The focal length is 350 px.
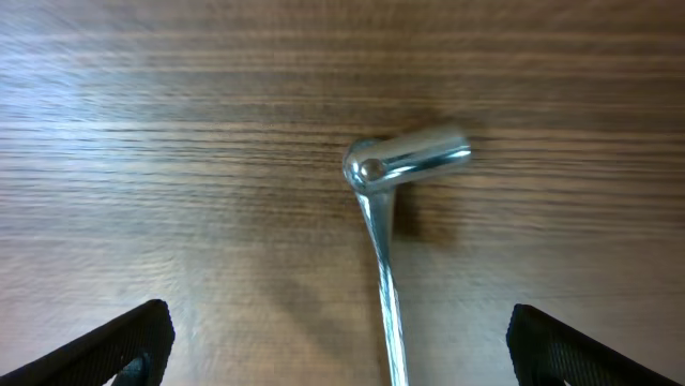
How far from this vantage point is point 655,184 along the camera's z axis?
11.2cm

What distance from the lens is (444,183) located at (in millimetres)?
114

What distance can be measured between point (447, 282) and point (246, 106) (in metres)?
0.09

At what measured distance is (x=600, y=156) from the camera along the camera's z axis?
11.1cm

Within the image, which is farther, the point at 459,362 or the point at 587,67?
the point at 459,362

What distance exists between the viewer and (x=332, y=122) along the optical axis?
0.11 m

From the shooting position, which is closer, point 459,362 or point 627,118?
point 627,118

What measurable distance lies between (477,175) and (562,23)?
0.05 meters

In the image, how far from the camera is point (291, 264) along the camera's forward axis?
12.1 centimetres

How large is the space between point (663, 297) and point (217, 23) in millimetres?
175

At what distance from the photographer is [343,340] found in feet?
0.42

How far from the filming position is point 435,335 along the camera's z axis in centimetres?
12.6

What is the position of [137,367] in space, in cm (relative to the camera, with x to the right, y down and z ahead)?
(-4.8, 4.2, 8.1)

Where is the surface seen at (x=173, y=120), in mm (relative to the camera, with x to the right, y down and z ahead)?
(-53, -23, 111)

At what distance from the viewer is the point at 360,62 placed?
0.347ft

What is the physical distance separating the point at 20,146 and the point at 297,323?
0.11 metres

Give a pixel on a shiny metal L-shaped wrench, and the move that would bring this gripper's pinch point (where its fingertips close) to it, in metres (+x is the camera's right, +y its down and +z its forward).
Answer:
(385, 229), offset (0.015, -0.023, 0.016)
